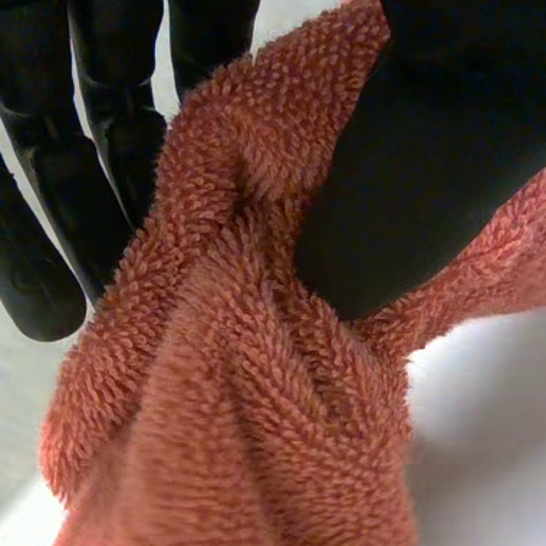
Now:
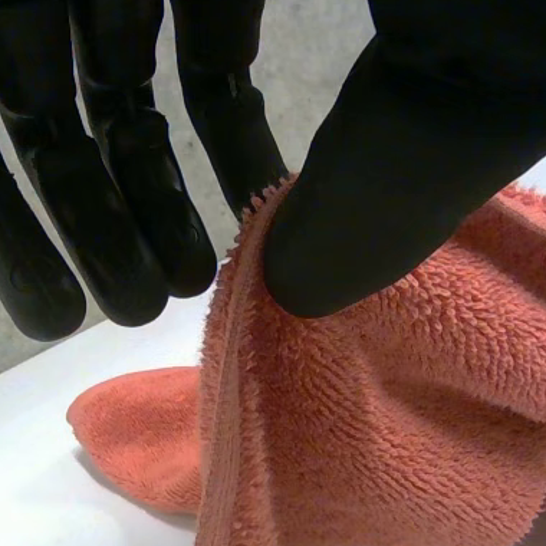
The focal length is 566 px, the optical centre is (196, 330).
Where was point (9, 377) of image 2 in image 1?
[5, 529]
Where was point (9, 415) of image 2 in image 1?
out of view
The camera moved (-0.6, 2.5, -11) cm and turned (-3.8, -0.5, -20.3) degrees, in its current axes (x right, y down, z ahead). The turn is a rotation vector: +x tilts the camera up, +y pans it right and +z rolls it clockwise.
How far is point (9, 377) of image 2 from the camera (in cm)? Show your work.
Match in image 1: (5, 529)
Lens distortion: small
With the camera's turn undone = (5, 529) rotated by (3.8, 0.5, 20.3) degrees = (-36, 412)
Disparity in x = -36 - 9 = -45 px
Pixels from centre = -36 - 196 = -232 px
Depth = (focal length × move right - pixels from centre × move ahead) / disparity = (566 × (-0.6) - (-232) × (-11)) / (-45) = (-339.6 - 2552) / (-45) = -2891.6 / (-45) = 64.3 cm
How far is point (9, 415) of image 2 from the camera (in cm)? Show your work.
Match in image 1: out of view, so can't triangulate
Depth by eye ≈ 52.4 cm
